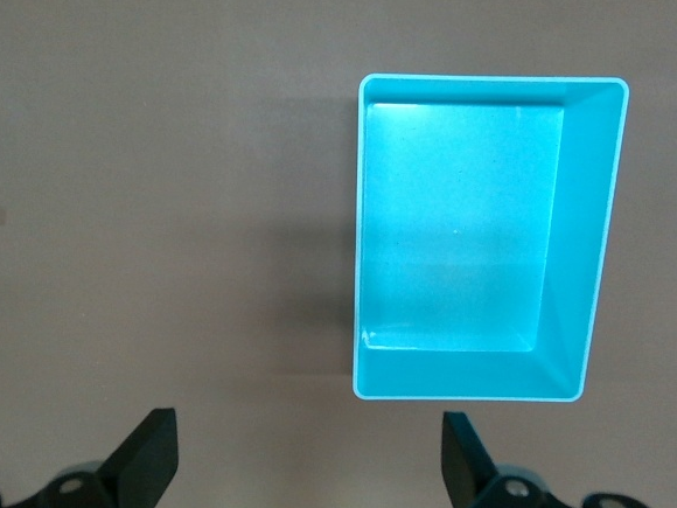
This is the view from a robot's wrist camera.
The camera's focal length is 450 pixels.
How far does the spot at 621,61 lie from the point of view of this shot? 48.0 centimetres
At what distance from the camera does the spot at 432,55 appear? 48.5 centimetres
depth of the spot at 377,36 48.2 centimetres
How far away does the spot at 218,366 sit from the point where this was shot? 57.3 centimetres
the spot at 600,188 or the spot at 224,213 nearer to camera the spot at 600,188
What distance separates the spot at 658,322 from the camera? 54.4 centimetres
